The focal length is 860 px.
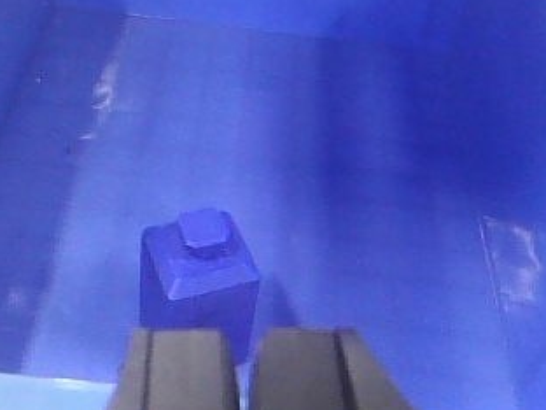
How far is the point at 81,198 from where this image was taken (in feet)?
1.633

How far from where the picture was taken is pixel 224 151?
546mm

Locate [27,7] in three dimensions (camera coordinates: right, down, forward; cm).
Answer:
(-16.2, -13.0, 56.2)

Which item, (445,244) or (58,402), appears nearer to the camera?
(58,402)

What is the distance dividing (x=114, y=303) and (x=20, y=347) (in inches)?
2.01

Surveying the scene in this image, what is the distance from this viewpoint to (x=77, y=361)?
41.3cm

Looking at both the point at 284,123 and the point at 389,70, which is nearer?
the point at 284,123

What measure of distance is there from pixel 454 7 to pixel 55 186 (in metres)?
0.316

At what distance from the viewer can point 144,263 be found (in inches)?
15.97

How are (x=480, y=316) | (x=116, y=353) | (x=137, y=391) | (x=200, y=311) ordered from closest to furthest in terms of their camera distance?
(x=137, y=391)
(x=200, y=311)
(x=116, y=353)
(x=480, y=316)

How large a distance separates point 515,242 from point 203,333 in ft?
1.279

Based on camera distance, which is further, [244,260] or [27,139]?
[27,139]

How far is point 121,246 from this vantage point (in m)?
0.474

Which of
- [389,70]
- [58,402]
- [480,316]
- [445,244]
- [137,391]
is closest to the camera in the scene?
[137,391]

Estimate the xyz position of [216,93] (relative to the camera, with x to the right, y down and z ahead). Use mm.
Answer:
(-39, -76, 588)

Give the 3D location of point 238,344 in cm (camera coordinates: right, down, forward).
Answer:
(-1.6, 6.6, 41.5)

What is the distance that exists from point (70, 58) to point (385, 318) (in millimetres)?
291

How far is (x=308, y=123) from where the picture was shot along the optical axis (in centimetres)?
57.7

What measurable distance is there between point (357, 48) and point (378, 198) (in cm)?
16.3

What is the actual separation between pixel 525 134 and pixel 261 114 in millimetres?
178

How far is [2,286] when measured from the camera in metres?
0.443

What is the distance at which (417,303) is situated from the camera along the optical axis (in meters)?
0.473

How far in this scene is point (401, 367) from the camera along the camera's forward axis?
1.441ft
